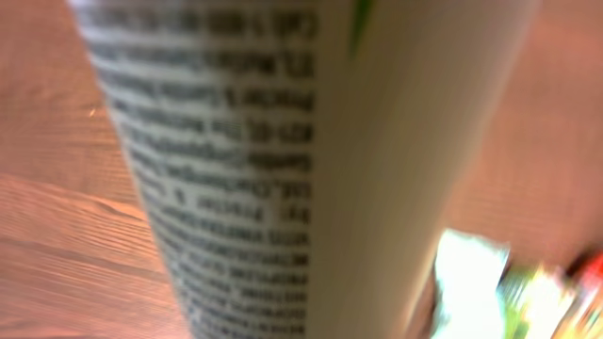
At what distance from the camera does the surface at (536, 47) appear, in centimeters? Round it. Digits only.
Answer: 40
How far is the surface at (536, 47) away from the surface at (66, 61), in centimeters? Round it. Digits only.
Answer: 62
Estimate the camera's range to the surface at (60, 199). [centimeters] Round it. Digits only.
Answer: 38
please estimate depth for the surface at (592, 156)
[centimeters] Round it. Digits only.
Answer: 39
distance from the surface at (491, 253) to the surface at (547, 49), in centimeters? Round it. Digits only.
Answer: 28
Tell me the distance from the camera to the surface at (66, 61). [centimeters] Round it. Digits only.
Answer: 40
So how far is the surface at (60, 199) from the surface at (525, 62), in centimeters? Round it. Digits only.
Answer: 62
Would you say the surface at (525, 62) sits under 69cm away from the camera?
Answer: yes
